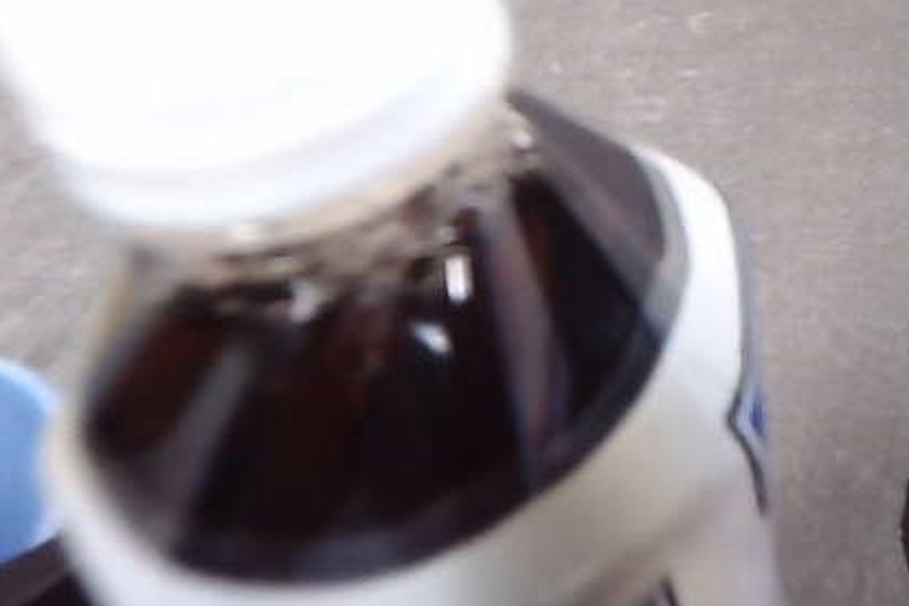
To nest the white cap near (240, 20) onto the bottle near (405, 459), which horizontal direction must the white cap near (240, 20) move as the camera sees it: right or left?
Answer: right
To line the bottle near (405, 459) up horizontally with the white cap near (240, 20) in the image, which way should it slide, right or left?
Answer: left
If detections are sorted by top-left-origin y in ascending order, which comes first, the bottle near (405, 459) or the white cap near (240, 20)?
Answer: the white cap
